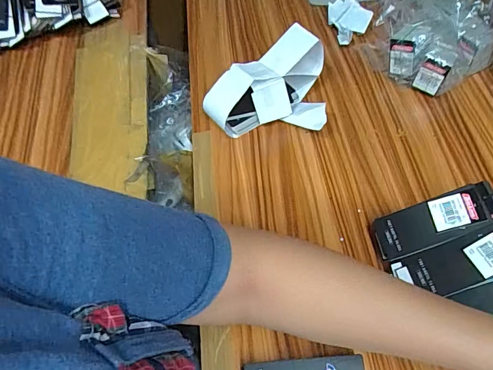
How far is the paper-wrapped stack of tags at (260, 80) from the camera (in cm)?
51.5
